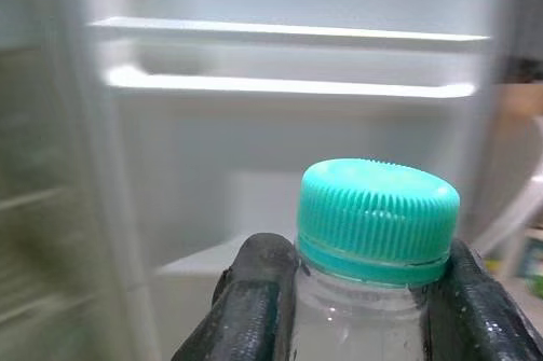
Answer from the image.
Q1. Compared to 2.7 inches, is the teal cap wider?
A) Yes
B) No
A1. B

Q2. From the camera, how far is the teal cap?
A) 1.8 inches
B) 4.7 inches
C) 2.9 inches
A2. C

